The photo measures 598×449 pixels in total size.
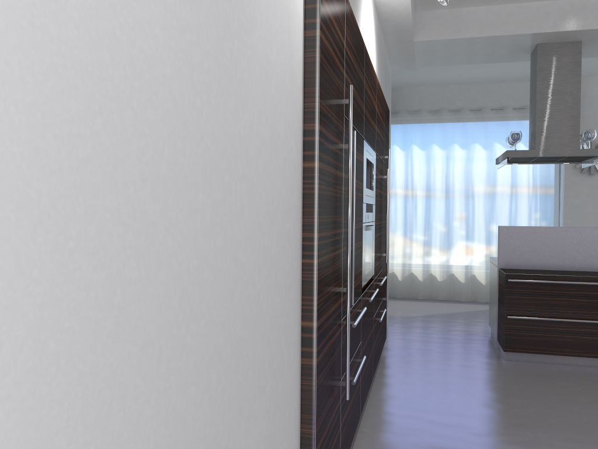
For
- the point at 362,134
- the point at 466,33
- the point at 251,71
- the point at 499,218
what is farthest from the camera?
the point at 499,218

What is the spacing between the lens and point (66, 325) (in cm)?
69

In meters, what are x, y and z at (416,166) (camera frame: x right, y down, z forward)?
(1.93, -0.96, 8.53)

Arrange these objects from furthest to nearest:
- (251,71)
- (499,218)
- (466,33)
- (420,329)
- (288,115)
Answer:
(499,218)
(420,329)
(466,33)
(288,115)
(251,71)

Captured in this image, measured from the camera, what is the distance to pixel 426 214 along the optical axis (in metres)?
8.46

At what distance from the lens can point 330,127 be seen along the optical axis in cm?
217

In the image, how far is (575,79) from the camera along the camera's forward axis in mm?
5306

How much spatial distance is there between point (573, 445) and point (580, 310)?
6.49 ft

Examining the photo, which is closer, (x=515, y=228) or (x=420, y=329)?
(x=515, y=228)

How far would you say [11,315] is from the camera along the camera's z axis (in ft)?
1.95

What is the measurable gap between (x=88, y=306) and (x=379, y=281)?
13.0 ft

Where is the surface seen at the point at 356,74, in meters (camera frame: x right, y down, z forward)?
(0.33, -0.85, 2.93)

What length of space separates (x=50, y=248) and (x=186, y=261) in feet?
1.26

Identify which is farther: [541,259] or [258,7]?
[541,259]

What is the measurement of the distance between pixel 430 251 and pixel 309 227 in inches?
271

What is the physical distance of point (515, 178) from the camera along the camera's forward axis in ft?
26.8

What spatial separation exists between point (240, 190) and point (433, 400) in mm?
3220

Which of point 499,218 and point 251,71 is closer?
point 251,71

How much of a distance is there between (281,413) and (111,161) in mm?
1217

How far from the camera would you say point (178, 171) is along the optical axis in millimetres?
990

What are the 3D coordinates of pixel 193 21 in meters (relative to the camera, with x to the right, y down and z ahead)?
(-0.21, -0.41, 1.04)

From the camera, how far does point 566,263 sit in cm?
530

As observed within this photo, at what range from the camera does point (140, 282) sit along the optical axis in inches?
34.0
